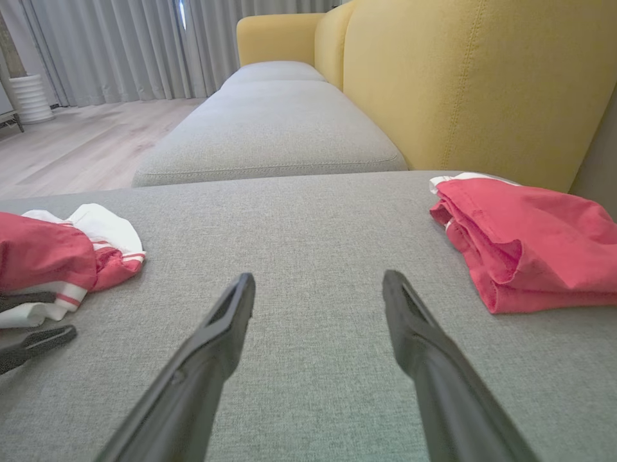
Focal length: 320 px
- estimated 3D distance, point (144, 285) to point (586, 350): 0.296 m
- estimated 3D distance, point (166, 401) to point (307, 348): 0.132 m
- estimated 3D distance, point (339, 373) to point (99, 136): 2.565 m
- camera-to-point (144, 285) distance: 0.235 m
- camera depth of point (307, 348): 0.185 m
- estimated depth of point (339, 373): 0.170 m
